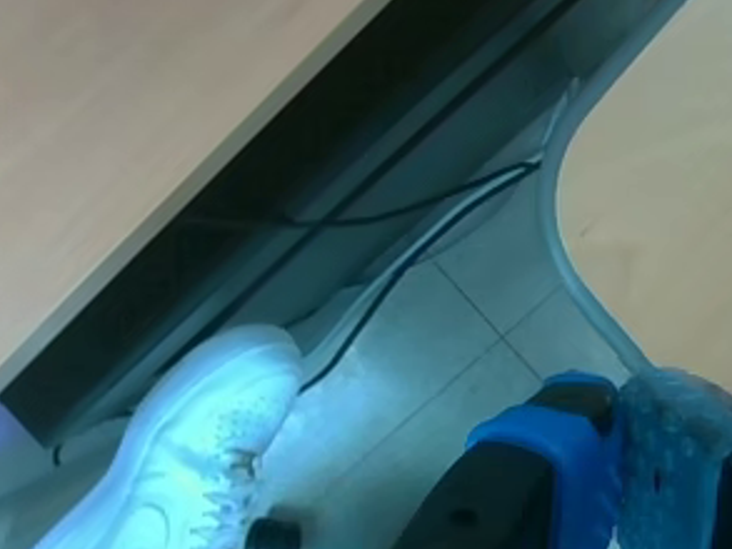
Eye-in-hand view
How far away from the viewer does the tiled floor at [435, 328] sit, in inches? It's 46.6 inches away.
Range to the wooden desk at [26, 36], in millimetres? It's 440 millimetres away.
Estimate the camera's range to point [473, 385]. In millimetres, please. Roughly 1177 millimetres from the viewpoint.
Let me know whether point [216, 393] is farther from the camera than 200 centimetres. No
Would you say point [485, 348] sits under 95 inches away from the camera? Yes
